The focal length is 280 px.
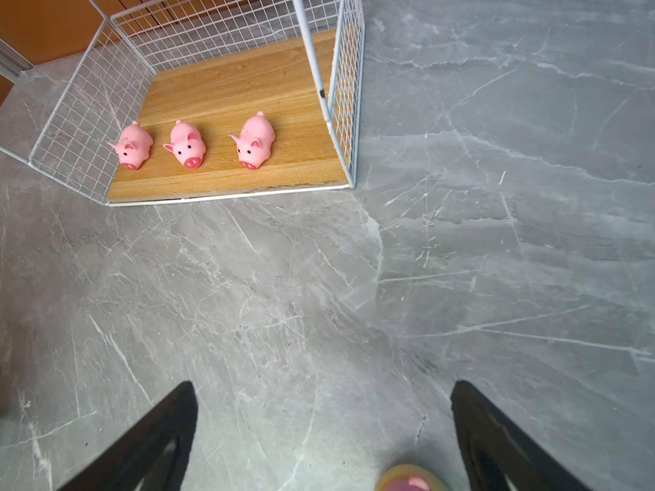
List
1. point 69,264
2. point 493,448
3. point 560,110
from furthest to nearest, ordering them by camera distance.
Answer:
point 69,264 > point 560,110 > point 493,448

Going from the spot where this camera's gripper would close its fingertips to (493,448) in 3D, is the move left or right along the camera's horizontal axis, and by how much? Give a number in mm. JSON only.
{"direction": "right", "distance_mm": 46}

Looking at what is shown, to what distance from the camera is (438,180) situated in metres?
0.23

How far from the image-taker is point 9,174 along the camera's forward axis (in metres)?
0.42

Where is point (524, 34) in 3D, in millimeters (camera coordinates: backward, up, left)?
(-251, 182, -181)

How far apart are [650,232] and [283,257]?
10.01 inches

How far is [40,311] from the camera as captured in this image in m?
0.30

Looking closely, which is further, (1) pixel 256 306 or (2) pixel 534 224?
(1) pixel 256 306

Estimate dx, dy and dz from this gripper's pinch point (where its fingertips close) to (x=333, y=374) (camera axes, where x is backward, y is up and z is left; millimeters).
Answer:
(-108, -40, -7)

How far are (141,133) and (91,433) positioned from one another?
28.2 cm

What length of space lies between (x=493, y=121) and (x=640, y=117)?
0.09 m

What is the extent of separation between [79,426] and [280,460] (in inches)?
7.65

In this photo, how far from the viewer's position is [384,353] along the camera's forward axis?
7.82 inches

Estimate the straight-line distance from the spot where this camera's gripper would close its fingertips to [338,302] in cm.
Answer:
12.3

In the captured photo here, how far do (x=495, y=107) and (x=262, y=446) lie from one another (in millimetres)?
313

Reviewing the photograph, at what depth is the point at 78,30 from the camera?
503 millimetres

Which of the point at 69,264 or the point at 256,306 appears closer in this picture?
the point at 256,306

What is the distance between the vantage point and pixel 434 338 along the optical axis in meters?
0.19

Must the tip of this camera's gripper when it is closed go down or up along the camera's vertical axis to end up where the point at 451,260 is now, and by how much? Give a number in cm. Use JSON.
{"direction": "up", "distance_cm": 3.8}

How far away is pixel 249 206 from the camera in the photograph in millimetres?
273

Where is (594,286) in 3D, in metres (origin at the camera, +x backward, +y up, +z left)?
(-0.178, -0.024, -0.169)

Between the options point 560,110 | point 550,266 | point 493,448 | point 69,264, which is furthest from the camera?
point 69,264

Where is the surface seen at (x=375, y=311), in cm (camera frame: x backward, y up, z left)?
(-20.9, -4.6, -3.5)

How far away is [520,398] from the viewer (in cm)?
17.1

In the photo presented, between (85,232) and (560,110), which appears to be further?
(85,232)

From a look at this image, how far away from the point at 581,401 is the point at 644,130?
184 millimetres

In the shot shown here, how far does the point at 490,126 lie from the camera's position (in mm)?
231
